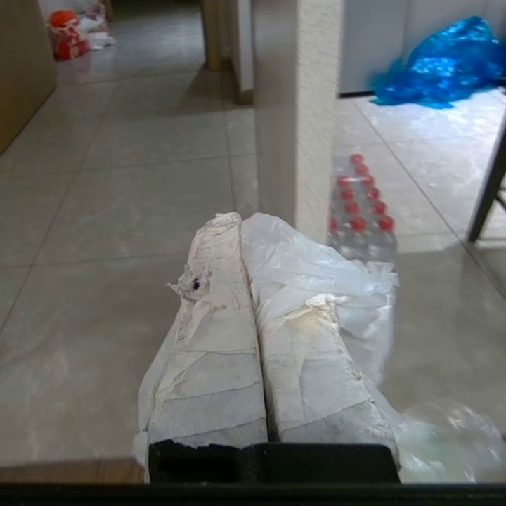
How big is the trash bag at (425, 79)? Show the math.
Real span: about 58.8 cm
Opposite edges: (377, 103), (500, 42)
Span in pixels = sqrt((500 - 377)^2 + (103 - 42)^2) = 137 px
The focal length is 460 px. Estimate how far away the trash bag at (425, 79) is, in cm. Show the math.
Distance from the camera = focal length * real span / span in pixels = 460 * 58.8 / 137 = 197.4 cm
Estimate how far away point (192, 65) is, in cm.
291.7
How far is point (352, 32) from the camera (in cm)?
202.4
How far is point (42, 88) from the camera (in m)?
2.57
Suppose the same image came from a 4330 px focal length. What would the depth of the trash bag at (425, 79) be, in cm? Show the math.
Distance from the camera = focal length * real span / span in pixels = 4330 * 58.8 / 137 = 1858.4 cm
